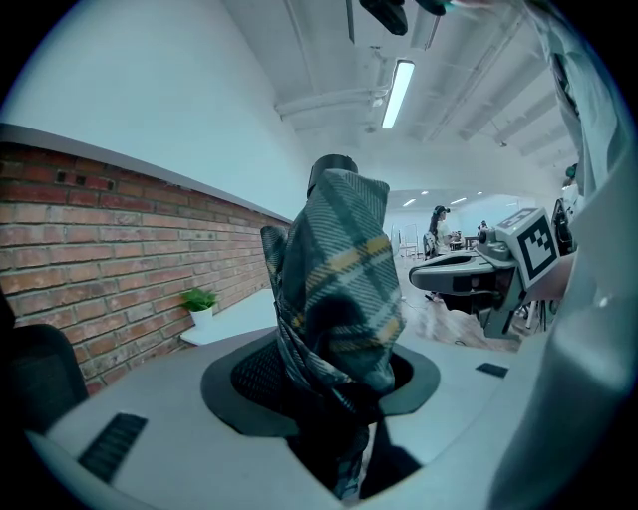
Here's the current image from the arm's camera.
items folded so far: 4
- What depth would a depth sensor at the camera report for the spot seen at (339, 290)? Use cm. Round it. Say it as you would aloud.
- Seven centimetres.
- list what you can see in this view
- A plaid fabric item, a small potted plant, a brick wall, a black chair, a white table, a robot gripper with a square marker, and a ceiling light.
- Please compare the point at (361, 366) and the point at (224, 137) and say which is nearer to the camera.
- The point at (361, 366).
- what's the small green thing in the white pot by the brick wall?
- a potted plant
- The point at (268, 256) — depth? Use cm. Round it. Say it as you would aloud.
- Eleven centimetres.
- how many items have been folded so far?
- 4 items
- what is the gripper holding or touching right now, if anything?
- plaid fabric, it looks like
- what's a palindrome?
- A palindrome is a word or phrase that reads the same forwards and backwards, like "level".
